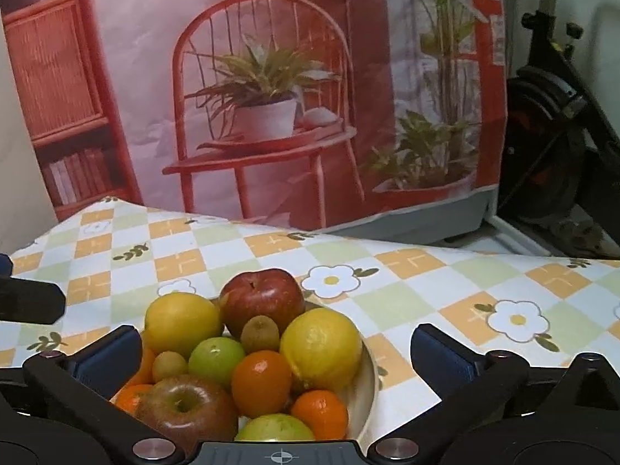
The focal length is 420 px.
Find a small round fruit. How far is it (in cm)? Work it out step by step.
Location: (263, 377)
Edge pixels: (230, 389), (292, 377)
Size in pixels = √((292 - 230)² + (389 - 377)²) = 63 px
True size ≈ 3.6 cm
Depth = focal length · true size / size in pixels = 420 · 3.6 / 63 = 24.0 cm
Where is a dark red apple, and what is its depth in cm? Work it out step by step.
Location: (269, 292)
Edge pixels: (220, 309), (303, 297)
Size in pixels = √((303 - 220)² + (309 - 297)²) = 84 px
True size ≈ 6.1 cm
Depth = focal length · true size / size in pixels = 420 · 6.1 / 84 = 30.5 cm
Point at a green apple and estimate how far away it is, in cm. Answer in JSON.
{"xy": [272, 427], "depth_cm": 19.9}
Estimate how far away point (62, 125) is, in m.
0.77
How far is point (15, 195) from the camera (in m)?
1.07
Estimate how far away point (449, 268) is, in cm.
38.2
